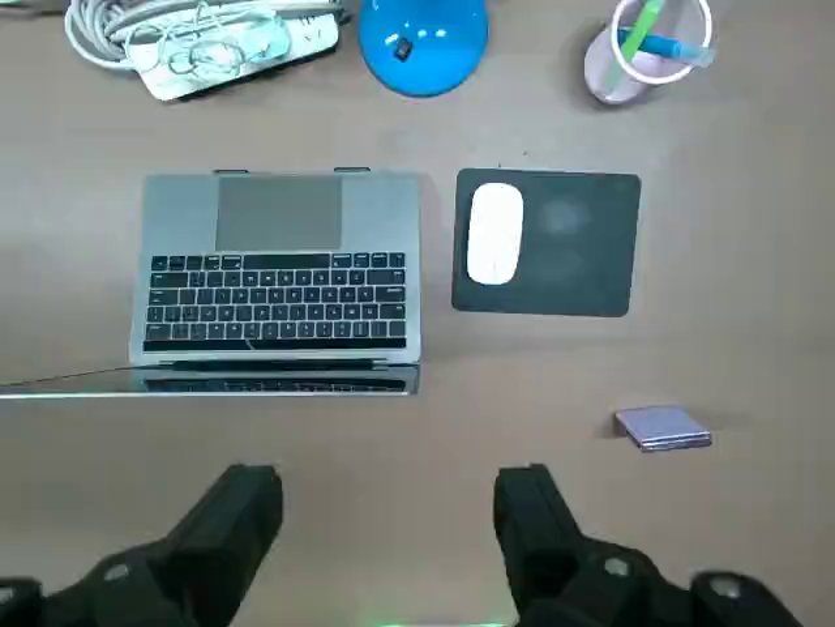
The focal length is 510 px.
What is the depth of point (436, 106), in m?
0.56
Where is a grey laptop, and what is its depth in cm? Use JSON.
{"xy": [279, 280], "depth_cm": 53.4}
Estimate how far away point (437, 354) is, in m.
0.61
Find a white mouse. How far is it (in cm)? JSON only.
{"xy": [493, 241], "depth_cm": 55.9}
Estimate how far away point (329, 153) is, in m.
0.57
